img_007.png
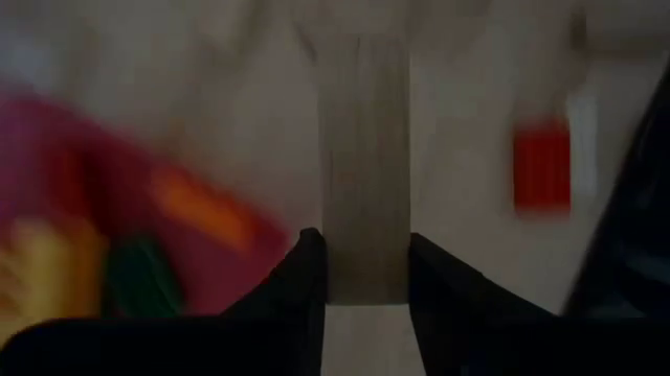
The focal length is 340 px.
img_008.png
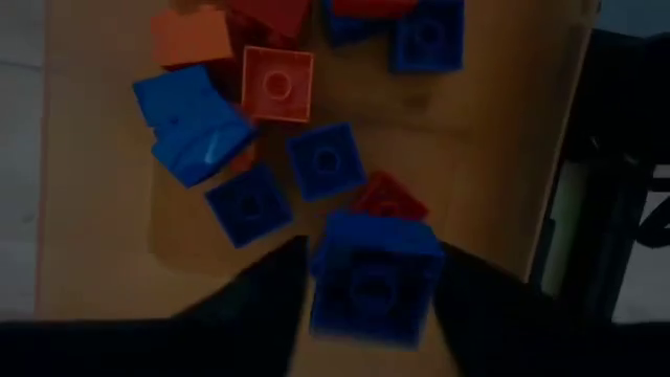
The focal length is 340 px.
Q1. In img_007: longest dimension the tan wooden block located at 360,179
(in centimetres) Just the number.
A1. 7.8

